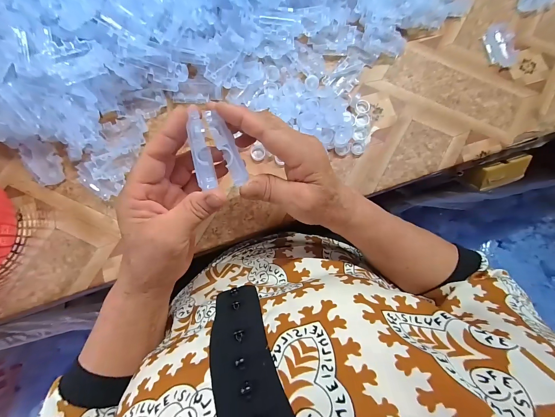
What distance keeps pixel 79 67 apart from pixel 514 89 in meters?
0.620

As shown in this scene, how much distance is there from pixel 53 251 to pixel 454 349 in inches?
17.77

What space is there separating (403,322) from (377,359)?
4.3cm

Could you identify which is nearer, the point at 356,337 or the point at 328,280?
the point at 356,337

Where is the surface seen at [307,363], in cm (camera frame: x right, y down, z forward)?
(2.0, 10.1, 16.5)

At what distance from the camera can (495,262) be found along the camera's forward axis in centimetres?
80.8

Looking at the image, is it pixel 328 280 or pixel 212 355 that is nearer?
pixel 212 355

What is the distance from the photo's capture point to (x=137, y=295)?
0.719 feet

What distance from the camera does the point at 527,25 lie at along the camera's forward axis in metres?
0.408

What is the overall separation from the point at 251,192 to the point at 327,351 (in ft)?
0.445

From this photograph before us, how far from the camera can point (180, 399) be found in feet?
0.550

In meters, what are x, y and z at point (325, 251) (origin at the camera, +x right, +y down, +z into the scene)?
(0.064, 0.058, 0.335)

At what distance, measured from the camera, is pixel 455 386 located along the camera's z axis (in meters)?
0.146

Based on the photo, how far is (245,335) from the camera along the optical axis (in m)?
0.199

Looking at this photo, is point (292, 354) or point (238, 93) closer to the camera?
point (292, 354)

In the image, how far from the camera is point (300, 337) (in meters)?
0.181

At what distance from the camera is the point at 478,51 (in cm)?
40.1

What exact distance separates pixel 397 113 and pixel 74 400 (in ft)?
1.645

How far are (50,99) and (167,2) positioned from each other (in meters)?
0.190

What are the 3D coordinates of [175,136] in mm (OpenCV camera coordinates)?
(-85, -60, 211)

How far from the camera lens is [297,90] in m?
0.365

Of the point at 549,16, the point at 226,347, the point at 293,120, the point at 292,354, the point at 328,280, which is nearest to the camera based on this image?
the point at 292,354

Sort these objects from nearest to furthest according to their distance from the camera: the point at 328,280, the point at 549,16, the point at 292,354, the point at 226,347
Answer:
1. the point at 292,354
2. the point at 226,347
3. the point at 328,280
4. the point at 549,16
